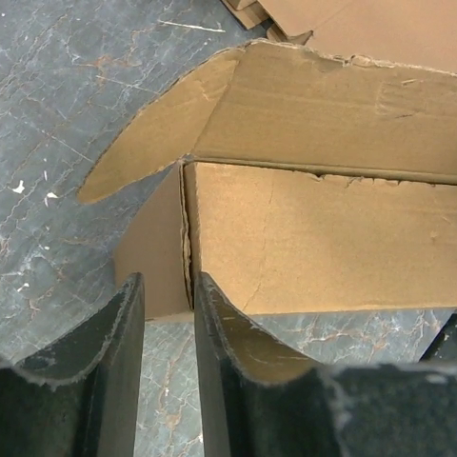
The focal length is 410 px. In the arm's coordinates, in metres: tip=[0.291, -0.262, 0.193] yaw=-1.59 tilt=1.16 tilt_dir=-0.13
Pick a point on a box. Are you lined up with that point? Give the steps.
Box: at (361, 192)
Going straight down, the gripper lands at: (110, 312)
Error right in the picture ≈ 0.090 m
Error up in the picture ≈ 0.043 m
Picture right, in the arm's axes = (cos(yaw), sin(yaw)) = (cos(-1.59), sin(-1.59)) = (-0.019, -1.000)
Picture up, in the arm's axes = (-sin(yaw), cos(yaw)) = (1.000, -0.019)
Move = error right × picture right + error up × picture up = 0.090 × (-0.019, -1.000) + 0.043 × (1.000, -0.019) = (0.041, -0.091) m
Target = tip + move = (0.291, -0.262) + (0.041, -0.091) = (0.332, -0.353) m
Length of the move = √(0.041² + (-0.091)²) = 0.100 m
Lined up (within 0.02 m)? 0.100 ≥ 0.02, so no
